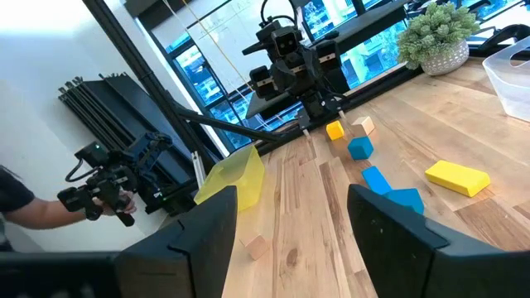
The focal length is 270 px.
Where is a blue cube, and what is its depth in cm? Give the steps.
Pixel: (359, 147)
Edge pixels: (349, 150), (372, 147)
Size in pixels = sqrt((372 - 349)**2 + (150 - 147)**2) = 23 px
Real size ~ 4.0 cm
Distance from the camera = focal length * real size / size in pixels = 270 * 4.0 / 23 = 47.0 cm
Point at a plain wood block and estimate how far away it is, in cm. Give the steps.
Pixel: (363, 127)
Edge pixels: (352, 128), (373, 124)
Size in pixels = sqrt((373 - 352)**2 + (128 - 124)**2) = 21 px
Real size ~ 4.5 cm
Distance from the camera = focal length * real size / size in pixels = 270 * 4.5 / 21 = 57.9 cm
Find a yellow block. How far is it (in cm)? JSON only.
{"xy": [457, 177], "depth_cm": 30.8}
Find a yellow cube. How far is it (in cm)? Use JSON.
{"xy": [334, 127], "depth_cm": 61.1}
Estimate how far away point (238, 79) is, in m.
3.470
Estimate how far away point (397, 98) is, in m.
0.627
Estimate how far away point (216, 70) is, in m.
3.474
